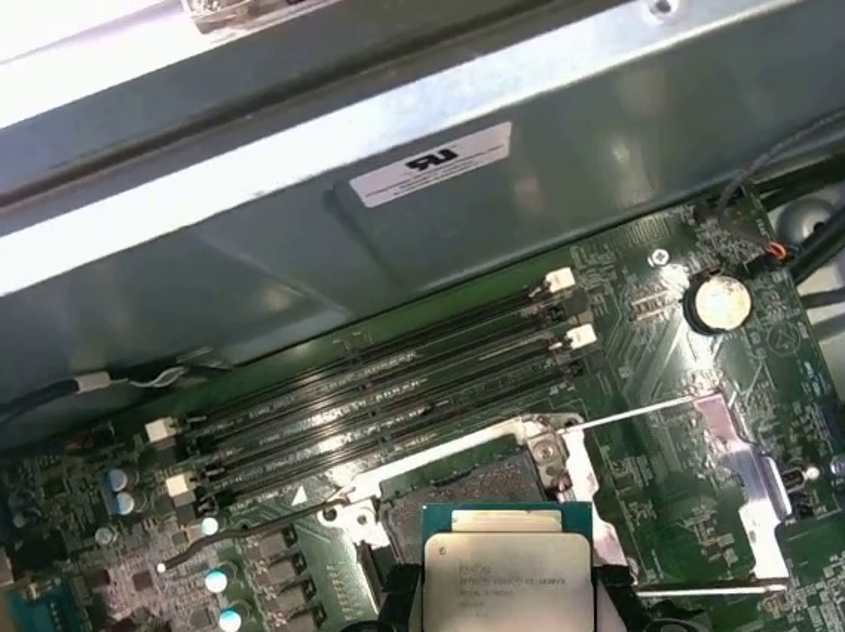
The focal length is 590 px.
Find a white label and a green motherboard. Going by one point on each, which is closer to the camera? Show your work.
White label: pixel (486, 147), depth ≈ 10.8 cm
Green motherboard: pixel (585, 333), depth ≈ 19.8 cm
Compare the depths: 10.8 < 19.8
Answer: white label
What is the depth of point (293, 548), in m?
0.216
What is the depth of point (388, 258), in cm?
15.7
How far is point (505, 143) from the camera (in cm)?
10.9
